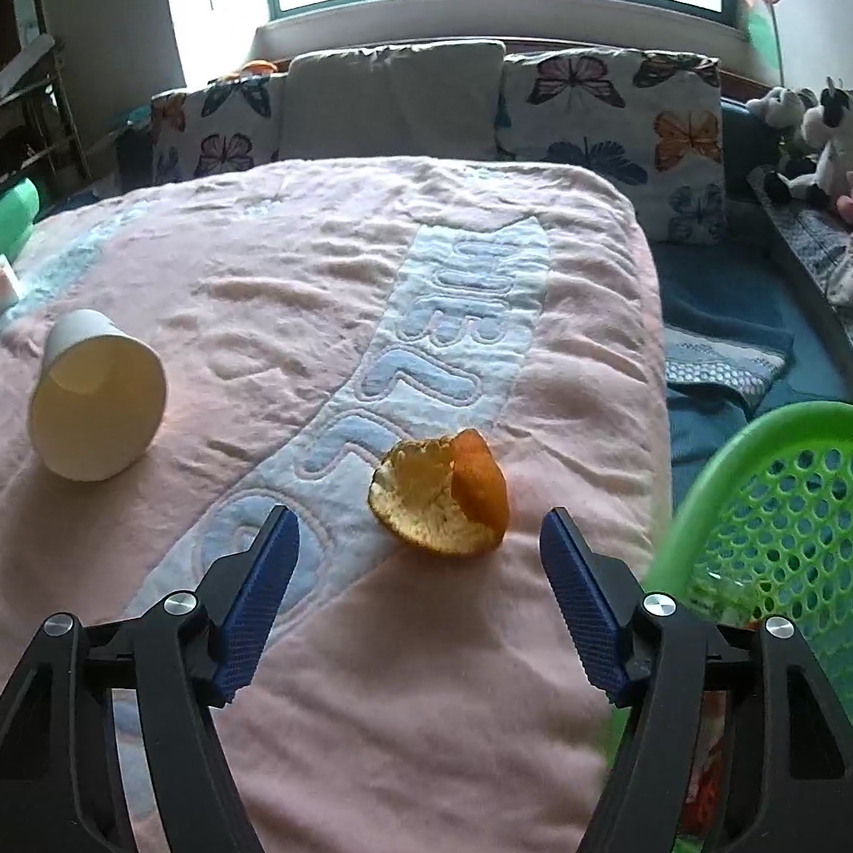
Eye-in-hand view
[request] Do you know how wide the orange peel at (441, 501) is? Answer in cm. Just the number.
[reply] 4.4
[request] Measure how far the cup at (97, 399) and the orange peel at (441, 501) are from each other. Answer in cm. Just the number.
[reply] 15.9
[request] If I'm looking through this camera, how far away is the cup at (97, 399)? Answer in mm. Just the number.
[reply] 166
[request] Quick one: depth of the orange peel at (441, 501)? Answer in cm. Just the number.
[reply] 14.2
